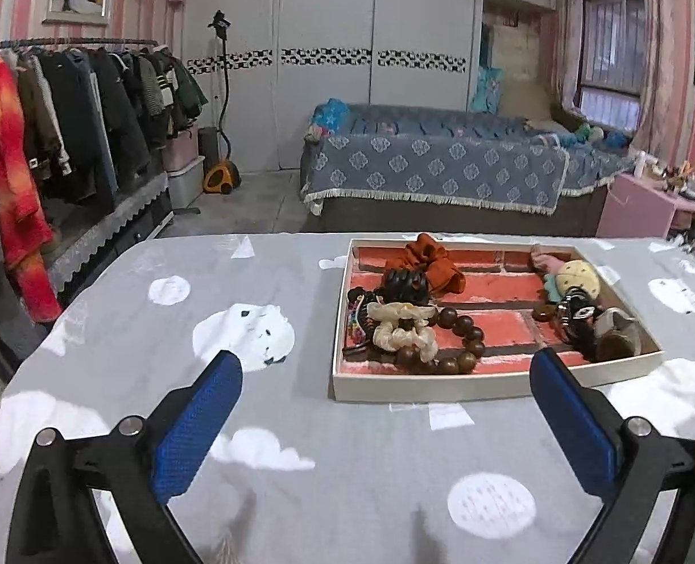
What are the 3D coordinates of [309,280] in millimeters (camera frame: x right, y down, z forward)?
(-48, -1, 436)

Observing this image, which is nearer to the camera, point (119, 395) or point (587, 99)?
point (119, 395)

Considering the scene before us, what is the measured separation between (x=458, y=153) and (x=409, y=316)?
4.627 feet

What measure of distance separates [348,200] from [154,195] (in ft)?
4.808

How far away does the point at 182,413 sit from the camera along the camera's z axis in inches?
3.08

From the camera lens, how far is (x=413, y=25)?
2.704m

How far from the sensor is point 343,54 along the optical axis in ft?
9.446

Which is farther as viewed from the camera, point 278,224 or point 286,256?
point 278,224

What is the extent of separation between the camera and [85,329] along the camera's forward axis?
1.081 feet

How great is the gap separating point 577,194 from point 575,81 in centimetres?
200.6

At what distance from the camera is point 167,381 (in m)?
0.290

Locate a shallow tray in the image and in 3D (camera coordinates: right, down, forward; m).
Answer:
(418, 395), at (0.056, 0.093, 0.273)

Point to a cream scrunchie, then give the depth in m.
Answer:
[404, 328], 0.314 m

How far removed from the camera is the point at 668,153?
1591 mm

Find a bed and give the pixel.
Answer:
(441, 166)

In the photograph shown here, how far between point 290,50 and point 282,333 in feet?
11.104

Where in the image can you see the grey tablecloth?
(214, 348)

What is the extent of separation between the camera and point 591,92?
2534 millimetres

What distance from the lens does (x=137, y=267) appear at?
1.472ft

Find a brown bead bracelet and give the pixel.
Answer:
[467, 337]

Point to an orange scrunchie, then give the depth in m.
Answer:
[433,260], 0.423 m

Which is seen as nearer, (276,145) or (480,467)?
(480,467)

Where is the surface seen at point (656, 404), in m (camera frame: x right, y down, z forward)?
(0.295, 0.130, 0.228)
